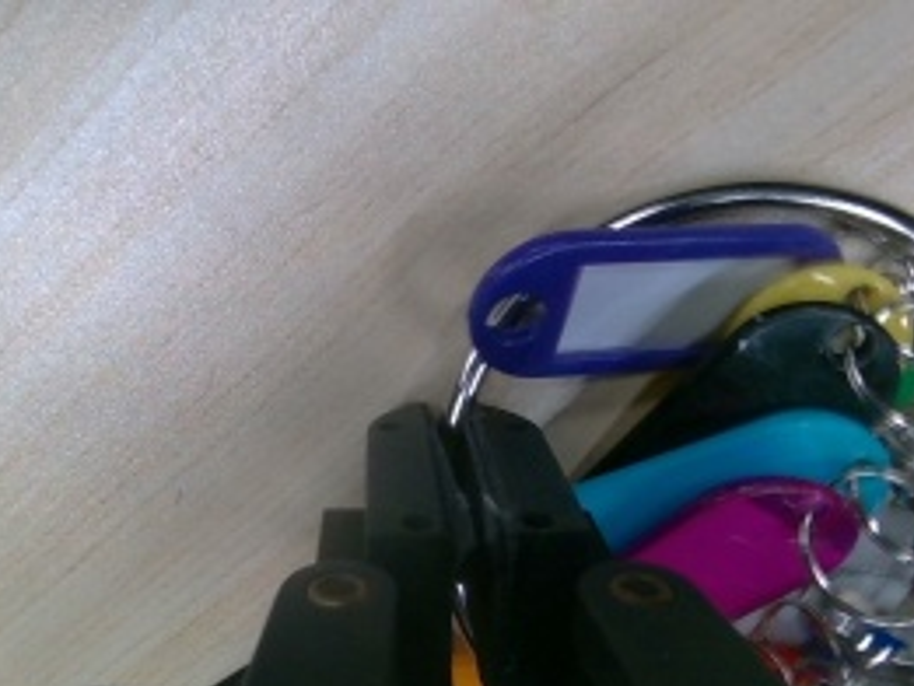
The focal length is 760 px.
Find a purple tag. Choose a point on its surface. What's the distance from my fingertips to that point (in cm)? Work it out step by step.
Where the fingertips would meet: pixel (439, 470), depth: about 11.4 cm
Purple tag: pixel (649, 299), depth: about 8.4 cm
Ahead = object depth - fingertip depth = 8.4 - 11.4 = -3.0 cm
Right of the fingertips: about 2.1 cm
Down from the fingertips: about -2.1 cm
Distance = sqrt(ahead^2 + right^2 + down^2) = sqrt((-3.0)^2 + 2.1^2 + (-2.1)^2) = 4.2 cm
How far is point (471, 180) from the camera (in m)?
0.098
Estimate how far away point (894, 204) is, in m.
0.100
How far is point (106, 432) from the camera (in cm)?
10.7
